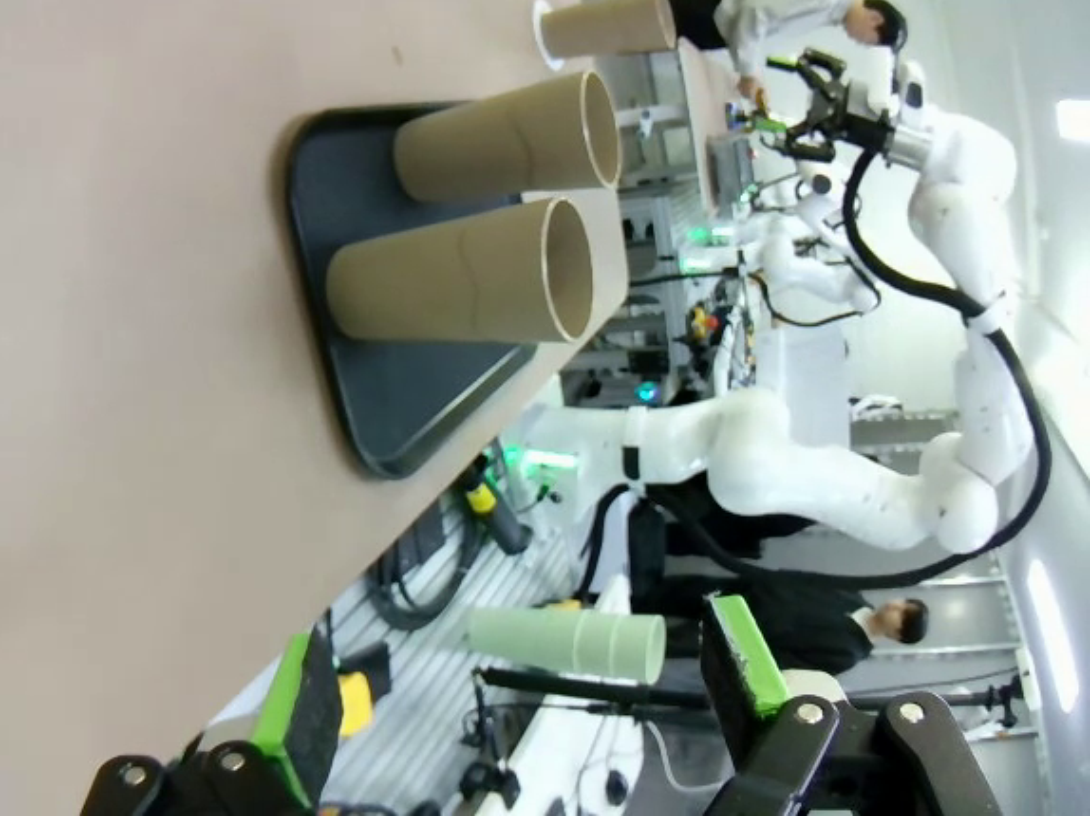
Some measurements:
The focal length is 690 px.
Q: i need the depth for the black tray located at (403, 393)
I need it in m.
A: Approximately 0.516 m
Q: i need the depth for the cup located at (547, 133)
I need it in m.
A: Approximately 0.442 m
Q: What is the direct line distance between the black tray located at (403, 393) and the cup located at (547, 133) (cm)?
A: Approximately 21.6 cm
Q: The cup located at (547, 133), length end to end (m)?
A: Approximately 0.168 m
